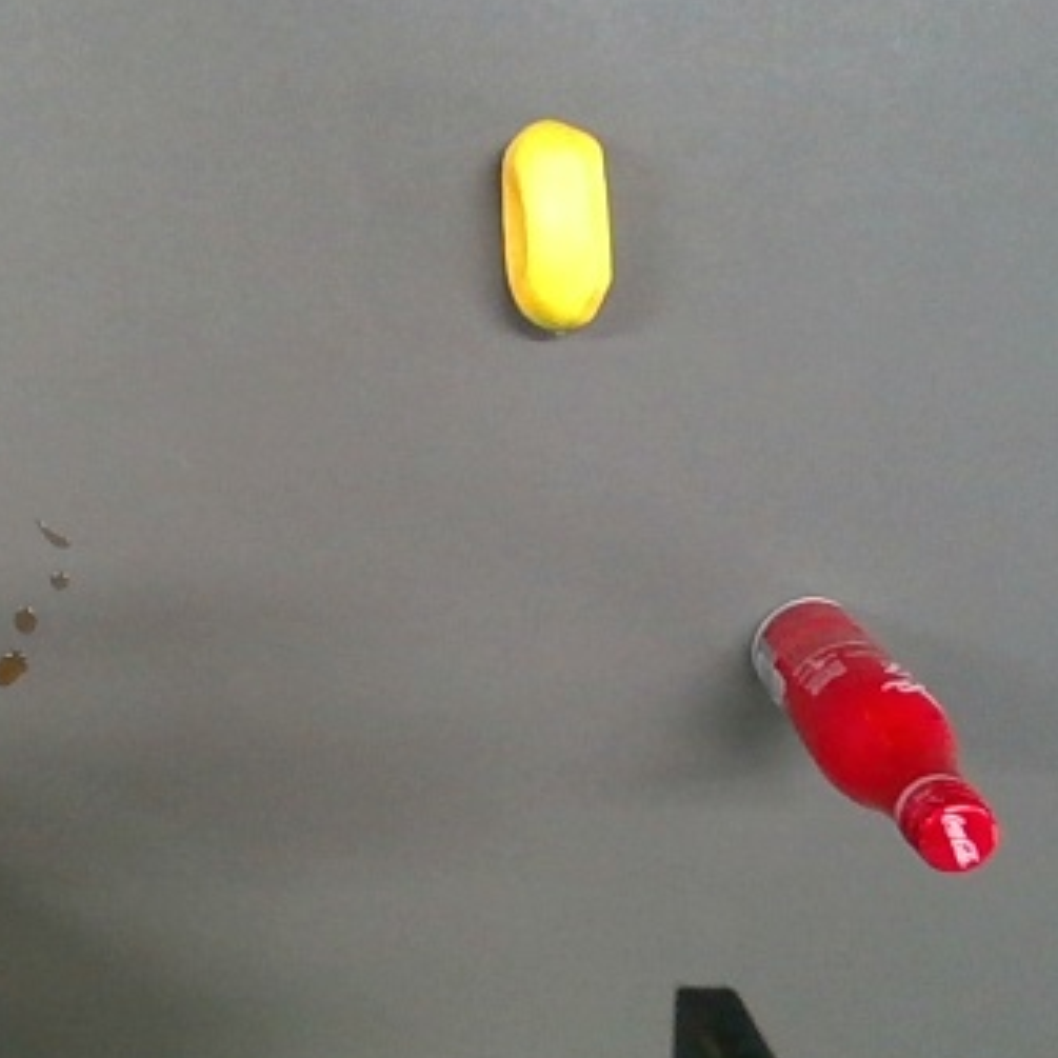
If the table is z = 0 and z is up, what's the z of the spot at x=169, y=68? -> approximately 0 cm
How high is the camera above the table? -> approximately 55 cm
